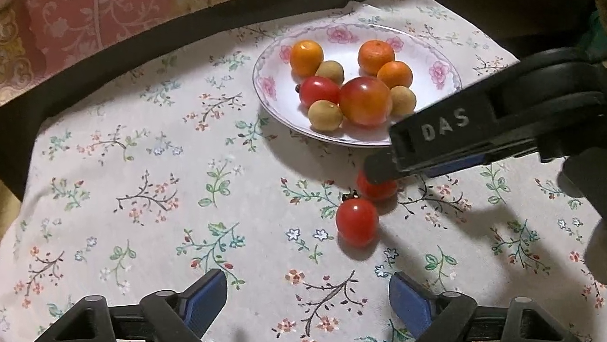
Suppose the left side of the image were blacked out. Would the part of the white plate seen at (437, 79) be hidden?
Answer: no
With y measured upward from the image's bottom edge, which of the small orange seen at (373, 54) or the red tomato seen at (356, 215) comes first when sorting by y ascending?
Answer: the red tomato
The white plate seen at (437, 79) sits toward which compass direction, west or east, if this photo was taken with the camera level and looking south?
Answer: west
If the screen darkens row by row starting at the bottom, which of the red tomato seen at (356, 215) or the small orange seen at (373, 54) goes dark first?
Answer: the red tomato
